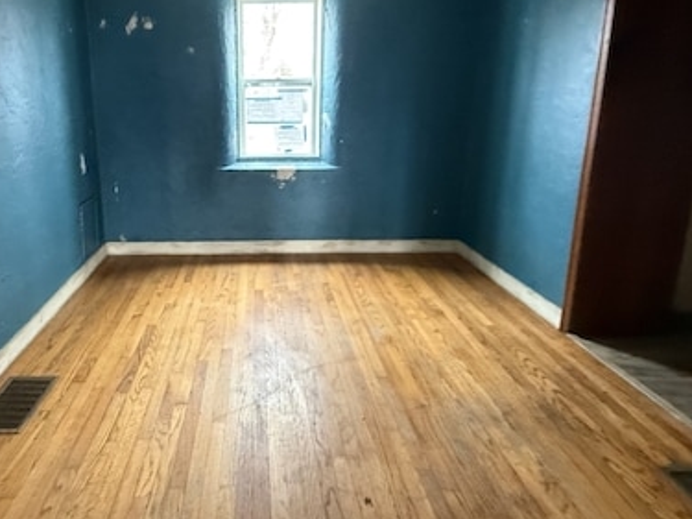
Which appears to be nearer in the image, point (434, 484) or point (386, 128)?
point (434, 484)

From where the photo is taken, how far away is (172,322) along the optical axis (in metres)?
2.67

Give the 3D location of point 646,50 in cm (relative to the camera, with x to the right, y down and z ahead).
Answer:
(134, -98, 245)

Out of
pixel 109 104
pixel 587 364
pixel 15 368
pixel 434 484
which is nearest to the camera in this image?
pixel 434 484

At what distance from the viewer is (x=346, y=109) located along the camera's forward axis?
3.68 metres

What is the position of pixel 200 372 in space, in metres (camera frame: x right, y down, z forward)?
(-0.69, 0.51, 2.23)

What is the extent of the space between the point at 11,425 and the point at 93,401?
309mm

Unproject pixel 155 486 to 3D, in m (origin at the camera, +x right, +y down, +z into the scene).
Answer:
(-0.63, 0.73, 1.59)

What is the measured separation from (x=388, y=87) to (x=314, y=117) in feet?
1.98

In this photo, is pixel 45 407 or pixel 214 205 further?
pixel 214 205

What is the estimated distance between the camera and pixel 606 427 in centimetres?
218

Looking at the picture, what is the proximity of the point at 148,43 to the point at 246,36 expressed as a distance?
2.49 ft

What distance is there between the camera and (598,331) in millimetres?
2912

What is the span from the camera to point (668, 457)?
2.05m

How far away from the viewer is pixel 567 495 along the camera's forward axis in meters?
1.81

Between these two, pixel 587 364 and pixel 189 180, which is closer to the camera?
pixel 587 364

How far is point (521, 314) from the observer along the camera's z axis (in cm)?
314

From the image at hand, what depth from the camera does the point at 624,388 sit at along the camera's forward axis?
8.08 feet

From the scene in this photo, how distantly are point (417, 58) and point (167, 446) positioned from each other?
3098 mm

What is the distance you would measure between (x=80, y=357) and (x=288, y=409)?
109cm

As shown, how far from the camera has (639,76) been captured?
8.16 feet

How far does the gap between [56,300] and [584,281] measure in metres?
2.92

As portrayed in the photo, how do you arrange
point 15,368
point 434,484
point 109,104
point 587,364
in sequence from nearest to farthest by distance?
1. point 434,484
2. point 15,368
3. point 587,364
4. point 109,104
